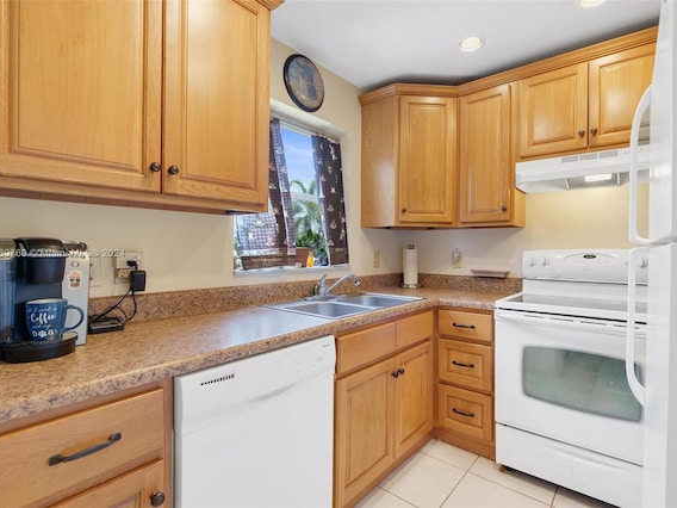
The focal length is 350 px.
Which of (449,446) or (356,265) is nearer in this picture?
(449,446)

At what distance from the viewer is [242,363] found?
3.64ft

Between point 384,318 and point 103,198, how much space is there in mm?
1257

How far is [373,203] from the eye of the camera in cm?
258

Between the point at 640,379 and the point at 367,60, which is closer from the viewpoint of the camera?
the point at 640,379

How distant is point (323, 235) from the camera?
8.19 feet

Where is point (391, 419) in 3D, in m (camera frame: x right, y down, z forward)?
(0.27, 0.85, 1.80)

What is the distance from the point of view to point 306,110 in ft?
7.31

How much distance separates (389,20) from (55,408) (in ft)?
6.92

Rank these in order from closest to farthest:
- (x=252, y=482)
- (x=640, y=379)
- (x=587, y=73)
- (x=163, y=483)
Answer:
(x=163, y=483) → (x=252, y=482) → (x=640, y=379) → (x=587, y=73)

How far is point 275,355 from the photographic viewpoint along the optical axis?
1202 millimetres

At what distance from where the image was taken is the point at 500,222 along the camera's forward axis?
230cm

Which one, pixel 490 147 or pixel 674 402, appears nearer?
pixel 674 402

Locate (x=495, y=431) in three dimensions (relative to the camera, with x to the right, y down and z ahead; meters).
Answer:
(0.89, 1.00, 1.95)

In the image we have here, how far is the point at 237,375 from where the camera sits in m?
1.09

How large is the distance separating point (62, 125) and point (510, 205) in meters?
2.25

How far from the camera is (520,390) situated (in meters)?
1.83

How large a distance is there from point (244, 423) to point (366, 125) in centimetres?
218

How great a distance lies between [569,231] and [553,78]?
965mm

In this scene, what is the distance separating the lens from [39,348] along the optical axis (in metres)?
0.97

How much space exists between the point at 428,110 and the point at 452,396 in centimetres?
191

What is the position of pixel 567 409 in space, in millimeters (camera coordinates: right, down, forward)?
(1131, 766, 1689)

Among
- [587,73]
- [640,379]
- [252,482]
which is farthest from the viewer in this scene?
[587,73]
